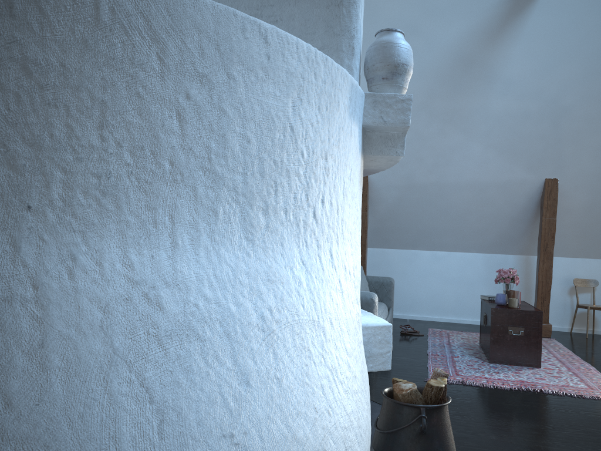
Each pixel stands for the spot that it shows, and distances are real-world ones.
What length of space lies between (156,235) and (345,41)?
48.9 inches

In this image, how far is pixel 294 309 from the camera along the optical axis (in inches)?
54.5

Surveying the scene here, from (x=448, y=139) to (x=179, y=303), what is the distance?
5.41 meters

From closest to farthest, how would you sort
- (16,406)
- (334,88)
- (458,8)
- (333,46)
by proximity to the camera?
(16,406), (334,88), (333,46), (458,8)

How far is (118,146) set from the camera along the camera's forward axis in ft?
3.81

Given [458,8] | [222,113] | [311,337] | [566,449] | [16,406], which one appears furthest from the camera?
[458,8]

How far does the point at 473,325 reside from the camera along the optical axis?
6830 mm

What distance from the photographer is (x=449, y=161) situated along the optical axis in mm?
6214

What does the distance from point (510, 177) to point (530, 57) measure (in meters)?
1.45

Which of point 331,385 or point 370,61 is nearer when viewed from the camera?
point 331,385

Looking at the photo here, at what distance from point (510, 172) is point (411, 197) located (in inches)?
47.2

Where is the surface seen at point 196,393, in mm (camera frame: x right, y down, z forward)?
(-209, 339, 1048)

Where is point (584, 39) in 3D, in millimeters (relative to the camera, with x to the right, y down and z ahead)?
(2774, -1812, 5077)

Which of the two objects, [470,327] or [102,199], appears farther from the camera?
[470,327]

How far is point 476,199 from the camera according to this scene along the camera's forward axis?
647 centimetres

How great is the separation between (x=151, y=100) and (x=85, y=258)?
39 centimetres

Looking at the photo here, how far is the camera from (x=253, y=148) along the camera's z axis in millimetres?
1385

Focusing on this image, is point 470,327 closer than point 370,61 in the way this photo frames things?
No

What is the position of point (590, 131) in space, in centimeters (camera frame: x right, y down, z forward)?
(314, -101, 563)

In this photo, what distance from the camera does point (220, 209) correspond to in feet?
4.29

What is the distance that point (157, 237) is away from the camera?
119 cm

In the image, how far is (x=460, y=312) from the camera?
700 cm

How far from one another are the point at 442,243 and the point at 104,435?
256 inches
